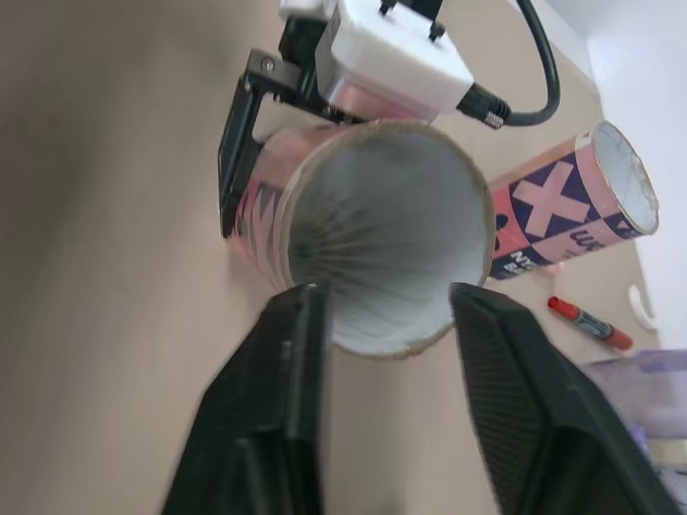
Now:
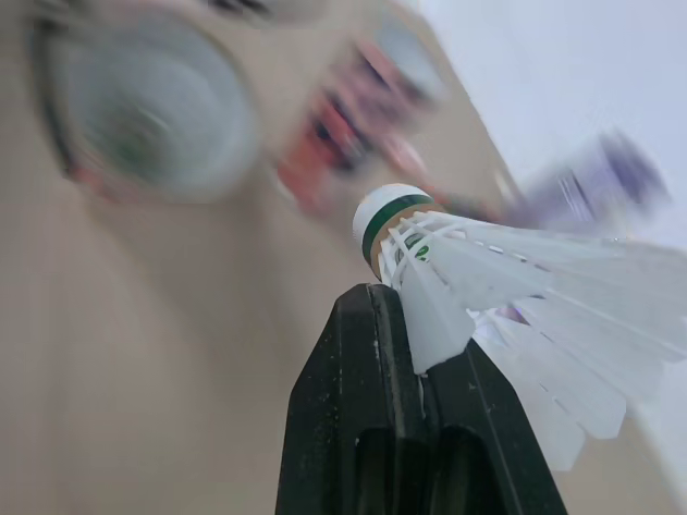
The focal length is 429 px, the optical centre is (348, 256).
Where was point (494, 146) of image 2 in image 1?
[646, 293]
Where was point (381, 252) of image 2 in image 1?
moved
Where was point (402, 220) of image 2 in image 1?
moved
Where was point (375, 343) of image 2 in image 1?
on the gripper
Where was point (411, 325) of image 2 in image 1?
moved
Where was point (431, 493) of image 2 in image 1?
on the gripper
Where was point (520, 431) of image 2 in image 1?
on the gripper
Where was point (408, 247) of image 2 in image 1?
moved
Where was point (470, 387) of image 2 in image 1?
on the gripper
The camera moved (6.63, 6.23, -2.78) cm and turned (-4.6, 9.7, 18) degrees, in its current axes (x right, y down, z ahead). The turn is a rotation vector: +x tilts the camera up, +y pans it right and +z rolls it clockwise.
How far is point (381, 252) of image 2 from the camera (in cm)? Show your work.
In image 1: it moved, so can't triangulate
Depth ≈ 10.8 cm
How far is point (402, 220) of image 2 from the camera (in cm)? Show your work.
In image 1: it moved, so can't triangulate
Depth ≈ 10.9 cm
